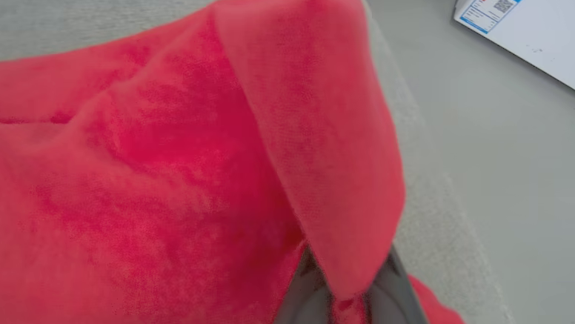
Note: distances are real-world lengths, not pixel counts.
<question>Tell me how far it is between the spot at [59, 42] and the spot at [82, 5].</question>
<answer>~0.024 meters</answer>
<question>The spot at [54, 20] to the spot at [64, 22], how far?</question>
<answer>~0.004 meters</answer>
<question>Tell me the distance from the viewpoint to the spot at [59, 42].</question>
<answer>~0.185 meters</answer>
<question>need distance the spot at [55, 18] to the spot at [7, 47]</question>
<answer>~0.025 meters</answer>
